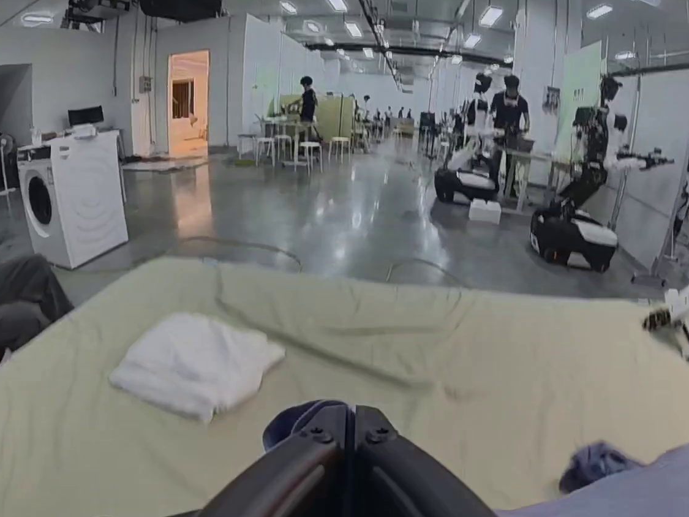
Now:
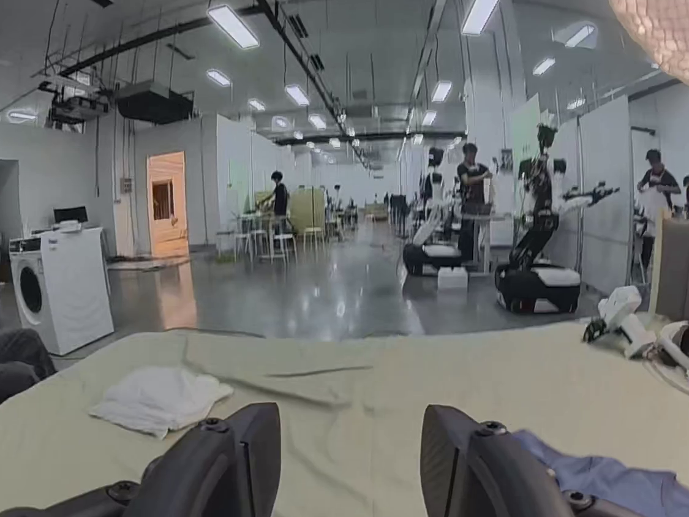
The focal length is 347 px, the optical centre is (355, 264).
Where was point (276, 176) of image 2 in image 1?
[305, 81]
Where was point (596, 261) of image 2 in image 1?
[633, 225]
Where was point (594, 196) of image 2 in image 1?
[648, 161]
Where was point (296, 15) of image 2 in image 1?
out of view
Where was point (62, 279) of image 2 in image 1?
[73, 188]
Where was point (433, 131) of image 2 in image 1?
[474, 54]
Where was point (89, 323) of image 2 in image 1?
[101, 232]
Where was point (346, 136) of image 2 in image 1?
[380, 47]
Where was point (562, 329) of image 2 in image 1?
[622, 309]
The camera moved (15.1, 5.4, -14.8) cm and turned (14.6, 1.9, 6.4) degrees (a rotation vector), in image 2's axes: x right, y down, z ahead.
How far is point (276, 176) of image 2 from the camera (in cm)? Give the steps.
Match in image 1: (305, 81)
Lens distortion: too large to triangulate
Depth by eye ≈ 683.1 cm
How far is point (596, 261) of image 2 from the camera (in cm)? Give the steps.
Match in image 1: (633, 225)
Lens distortion: too large to triangulate
Depth by eye ≈ 289.5 cm
